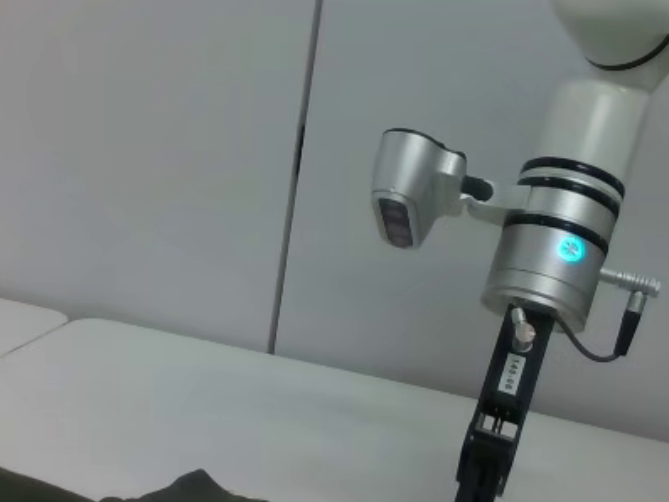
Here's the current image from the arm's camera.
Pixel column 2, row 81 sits 0.92 m from the camera.
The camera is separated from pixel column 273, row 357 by 0.89 m.
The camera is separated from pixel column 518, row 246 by 0.56 m.
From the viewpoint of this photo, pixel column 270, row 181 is 0.88 m away.
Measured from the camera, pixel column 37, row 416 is 0.69 m away.
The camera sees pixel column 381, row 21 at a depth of 0.84 m.
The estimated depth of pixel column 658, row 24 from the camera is 0.56 m.
